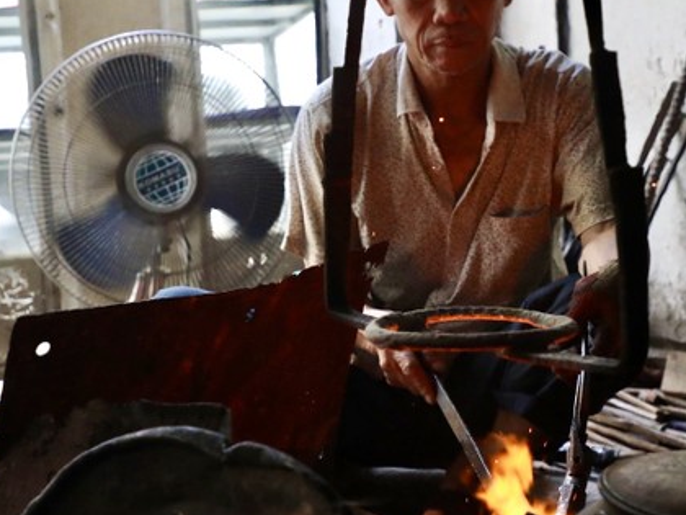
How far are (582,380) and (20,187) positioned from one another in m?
2.84

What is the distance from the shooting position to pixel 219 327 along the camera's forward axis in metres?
2.48

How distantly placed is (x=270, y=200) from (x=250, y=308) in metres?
2.58

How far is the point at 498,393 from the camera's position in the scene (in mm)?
3603

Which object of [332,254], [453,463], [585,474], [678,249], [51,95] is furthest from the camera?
[678,249]

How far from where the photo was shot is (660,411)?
504cm

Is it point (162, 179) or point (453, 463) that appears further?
point (162, 179)

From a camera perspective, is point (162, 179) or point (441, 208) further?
point (162, 179)

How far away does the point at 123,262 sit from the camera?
4831 mm

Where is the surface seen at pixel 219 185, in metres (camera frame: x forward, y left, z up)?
(4.96, 0.49, 0.29)

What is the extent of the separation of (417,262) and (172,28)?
11.4 feet

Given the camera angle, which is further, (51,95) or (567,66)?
(51,95)

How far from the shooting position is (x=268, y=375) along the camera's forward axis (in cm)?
262

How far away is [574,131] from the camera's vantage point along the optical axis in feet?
11.7

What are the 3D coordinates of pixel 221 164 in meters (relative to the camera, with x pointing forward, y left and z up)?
(4.94, 0.49, 0.37)

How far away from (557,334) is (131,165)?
331 centimetres

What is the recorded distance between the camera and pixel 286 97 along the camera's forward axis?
281 inches

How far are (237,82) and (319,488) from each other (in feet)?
11.8

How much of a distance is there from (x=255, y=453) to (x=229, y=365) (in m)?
0.91

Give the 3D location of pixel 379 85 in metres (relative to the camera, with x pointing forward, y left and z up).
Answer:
(3.72, -0.11, 0.52)

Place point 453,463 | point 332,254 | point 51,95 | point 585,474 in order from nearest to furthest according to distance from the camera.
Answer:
1. point 332,254
2. point 585,474
3. point 453,463
4. point 51,95

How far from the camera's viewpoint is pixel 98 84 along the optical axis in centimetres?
471

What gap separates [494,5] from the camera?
10.5 feet
